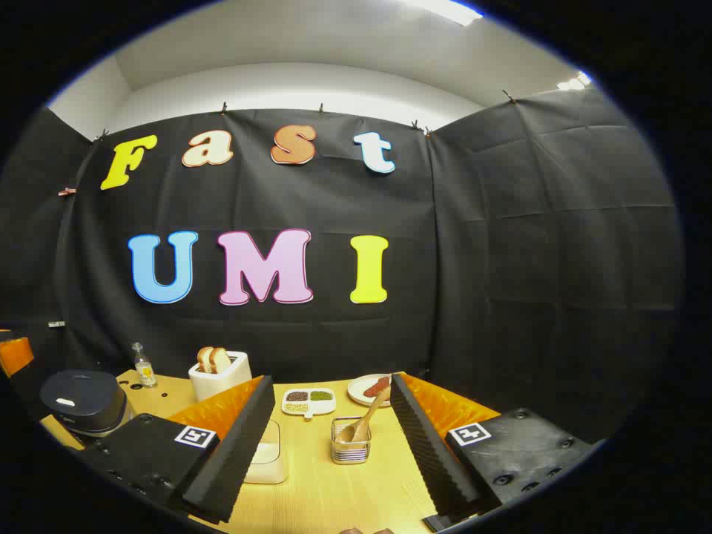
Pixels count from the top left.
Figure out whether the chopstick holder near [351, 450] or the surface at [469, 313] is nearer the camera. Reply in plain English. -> Checking the surface at [469, 313] against the chopstick holder near [351, 450], the one with less depth is the chopstick holder near [351, 450].
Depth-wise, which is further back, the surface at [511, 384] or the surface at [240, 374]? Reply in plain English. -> Between the surface at [511, 384] and the surface at [240, 374], the more distant from the lens is the surface at [511, 384].
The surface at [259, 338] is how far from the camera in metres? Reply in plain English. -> The distance from the camera to the surface at [259, 338] is 0.842 metres.
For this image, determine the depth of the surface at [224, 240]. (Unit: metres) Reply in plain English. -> The distance between the camera and the surface at [224, 240] comes out to 0.826 metres.
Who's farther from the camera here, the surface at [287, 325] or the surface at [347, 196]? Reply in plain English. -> Seen from the camera, of the surface at [287, 325] and the surface at [347, 196] the further one is the surface at [347, 196].
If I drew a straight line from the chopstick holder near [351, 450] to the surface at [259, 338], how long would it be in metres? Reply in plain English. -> Between the chopstick holder near [351, 450] and the surface at [259, 338], the distance is 0.638 metres.
